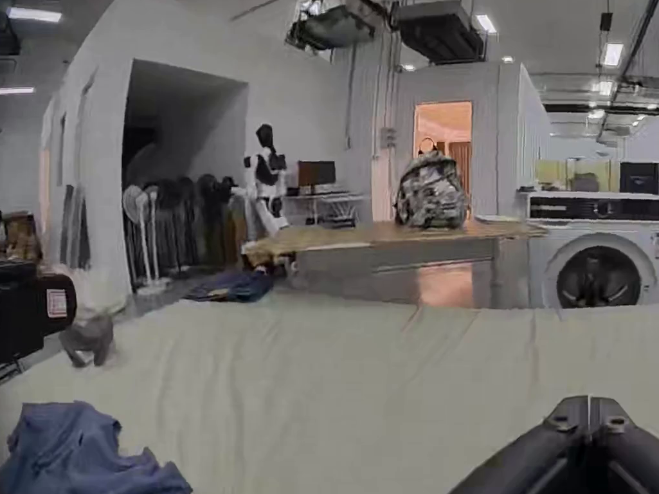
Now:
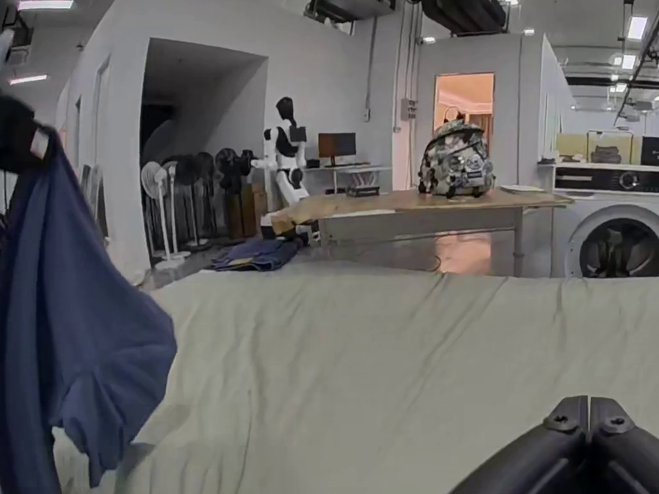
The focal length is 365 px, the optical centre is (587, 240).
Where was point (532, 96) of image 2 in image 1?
[510, 123]
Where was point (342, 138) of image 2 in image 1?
[321, 166]
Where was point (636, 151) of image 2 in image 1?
[615, 177]
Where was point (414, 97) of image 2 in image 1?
[393, 125]
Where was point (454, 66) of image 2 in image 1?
[432, 94]
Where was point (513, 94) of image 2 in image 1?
[491, 122]
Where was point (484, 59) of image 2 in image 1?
[462, 87]
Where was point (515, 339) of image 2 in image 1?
[489, 371]
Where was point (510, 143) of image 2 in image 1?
[489, 171]
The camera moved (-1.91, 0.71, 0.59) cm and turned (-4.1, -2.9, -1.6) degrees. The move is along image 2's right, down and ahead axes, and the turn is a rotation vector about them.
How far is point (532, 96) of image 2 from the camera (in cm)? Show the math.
In image 1: (510, 123)
Lens distortion: too large to triangulate
Estimated depth ≈ 604.2 cm
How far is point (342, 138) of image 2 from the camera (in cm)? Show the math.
In image 1: (321, 166)
Lens distortion: too large to triangulate
Estimated depth ≈ 465.7 cm
